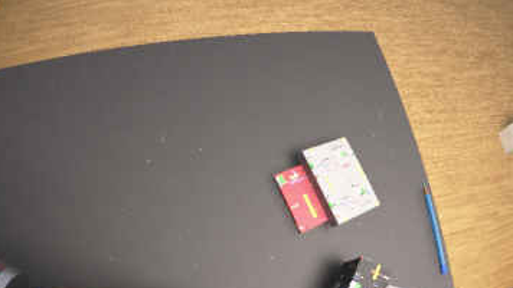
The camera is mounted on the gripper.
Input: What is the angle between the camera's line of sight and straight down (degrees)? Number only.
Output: 25
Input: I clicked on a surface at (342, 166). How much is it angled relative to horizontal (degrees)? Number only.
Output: 11
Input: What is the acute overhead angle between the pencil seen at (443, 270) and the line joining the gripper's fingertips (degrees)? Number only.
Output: 83
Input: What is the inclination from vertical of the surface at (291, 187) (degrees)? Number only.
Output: 89
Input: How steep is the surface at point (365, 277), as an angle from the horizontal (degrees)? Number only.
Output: 0
